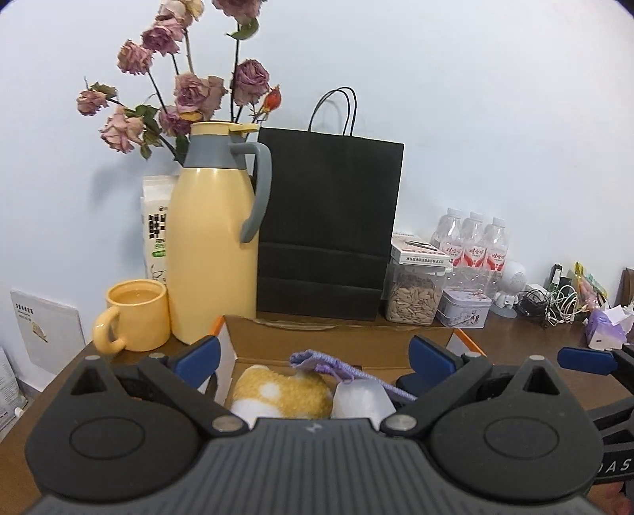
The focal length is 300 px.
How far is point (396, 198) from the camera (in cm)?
48.9
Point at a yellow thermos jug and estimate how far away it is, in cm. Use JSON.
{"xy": [214, 211], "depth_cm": 35.7}
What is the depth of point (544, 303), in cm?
60.0
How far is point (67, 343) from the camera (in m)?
0.704
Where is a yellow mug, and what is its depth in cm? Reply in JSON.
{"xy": [137, 313], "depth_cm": 34.6}
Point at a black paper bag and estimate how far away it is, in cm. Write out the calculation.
Position in the image: (329, 220)
Edges: (313, 316), (331, 134)
Apparent size = √((331 - 313)² + (316 - 134)²) = 183 px
True size ≈ 33.0 cm
Distance = focal length × true size / apparent size = 300 × 33.0 / 183 = 54.1 cm
